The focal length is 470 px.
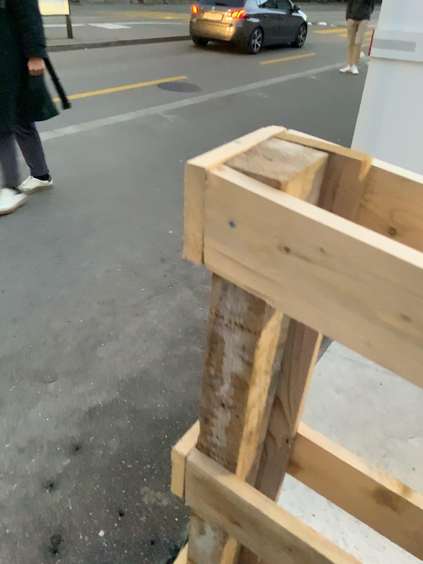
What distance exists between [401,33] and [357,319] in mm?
2805

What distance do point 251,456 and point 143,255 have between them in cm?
194

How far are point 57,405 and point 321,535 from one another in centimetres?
96

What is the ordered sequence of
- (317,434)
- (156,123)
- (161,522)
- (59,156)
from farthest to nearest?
(156,123) > (59,156) > (161,522) > (317,434)

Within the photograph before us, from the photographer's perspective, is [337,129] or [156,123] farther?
[156,123]

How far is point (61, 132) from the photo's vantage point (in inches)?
183

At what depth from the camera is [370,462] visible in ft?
5.01

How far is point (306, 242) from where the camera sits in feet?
1.58

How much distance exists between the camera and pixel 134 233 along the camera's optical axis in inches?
112

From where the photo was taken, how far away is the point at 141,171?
3.80m

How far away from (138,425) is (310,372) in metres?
0.65

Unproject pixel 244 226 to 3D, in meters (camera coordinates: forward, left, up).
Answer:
(0.52, -0.04, 0.05)

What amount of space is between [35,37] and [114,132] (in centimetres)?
205

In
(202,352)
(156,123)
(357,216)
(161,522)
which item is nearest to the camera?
(357,216)

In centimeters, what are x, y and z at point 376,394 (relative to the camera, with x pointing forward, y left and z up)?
(173, -62, -44)

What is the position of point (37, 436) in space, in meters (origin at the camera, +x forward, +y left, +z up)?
(1.53, 0.57, -0.53)

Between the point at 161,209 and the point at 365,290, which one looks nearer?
the point at 365,290

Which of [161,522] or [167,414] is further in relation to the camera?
[167,414]

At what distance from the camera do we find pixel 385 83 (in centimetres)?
283

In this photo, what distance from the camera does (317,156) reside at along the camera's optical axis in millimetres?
567

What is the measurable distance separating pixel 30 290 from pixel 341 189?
199cm

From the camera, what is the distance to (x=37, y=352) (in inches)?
74.3

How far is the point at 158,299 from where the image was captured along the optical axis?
2250 millimetres
